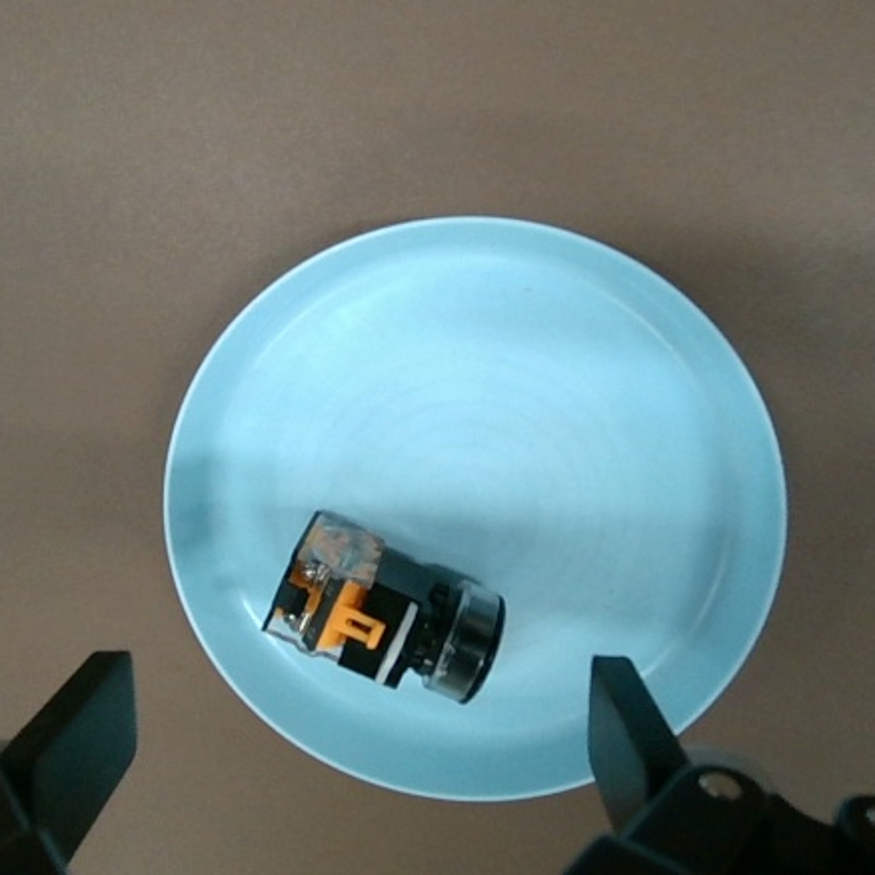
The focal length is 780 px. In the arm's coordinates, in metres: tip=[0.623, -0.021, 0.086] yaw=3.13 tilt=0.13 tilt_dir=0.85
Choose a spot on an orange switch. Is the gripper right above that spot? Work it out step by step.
Orange switch: pixel (386, 612)
Spot straight below the gripper: (393, 575)
Offset right in the image ≈ -0.002 m
Offset up in the image ≈ -0.009 m
Image right, in the arm's axes = (cos(yaw), sin(yaw)) = (cos(3.13), sin(3.13)) = (-1.000, 0.012)
Image up, in the arm's axes = (-sin(yaw), cos(yaw)) = (-0.012, -1.000)
Move = offset right × image right + offset up × image up = -0.002 × (-1.000, 0.012) + (-0.009) × (-0.012, -1.000) = (0.002, 0.009) m
New position = tip + move = (0.623, -0.021) + (0.002, 0.009) = (0.625, -0.012) m
Length of the move = √(0.002² + 0.009²) = 0.009 m
Lined up (within 0.02 m)? 0.009 < 0.02, so yes
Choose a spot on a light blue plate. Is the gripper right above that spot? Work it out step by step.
Light blue plate: pixel (566, 414)
Spot straight below the gripper: (393, 575)
Offset right in the image ≈ 0.051 m
Offset up in the image ≈ 0.044 m
Image right, in the arm's axes = (cos(yaw), sin(yaw)) = (cos(3.13), sin(3.13)) = (-1.000, 0.012)
Image up, in the arm's axes = (-sin(yaw), cos(yaw)) = (-0.012, -1.000)
Move = offset right × image right + offset up × image up = 0.051 × (-1.000, 0.012) + 0.044 × (-0.012, -1.000) = (-0.052, -0.043) m
New position = tip + move = (0.623, -0.021) + (-0.052, -0.043) = (0.571, -0.064) m
Length of the move = √((-0.052)² + (-0.043)²) = 0.067 m
Lined up (within 0.02 m)? 0.067 ≥ 0.02, so no
